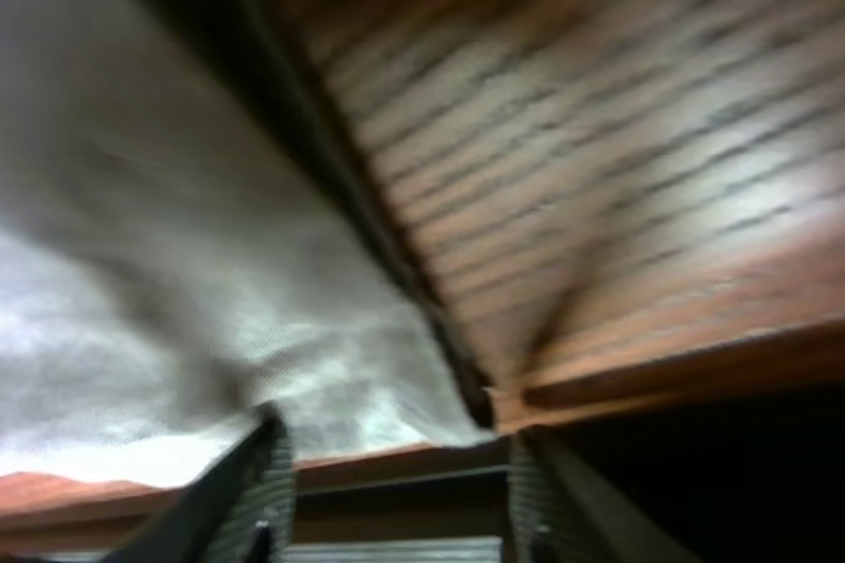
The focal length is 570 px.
**Determine the vertical component, in the gripper camera image, of the cloth located at (113,282)'s offset from the gripper's pointing line.
A. down 4.0 centimeters
B. up 4.0 centimeters**
B.

**How far do I shift left or right to line up with the cloth located at (113,282)?
A. left 3.3 centimeters
B. right 3.3 centimeters**
A.

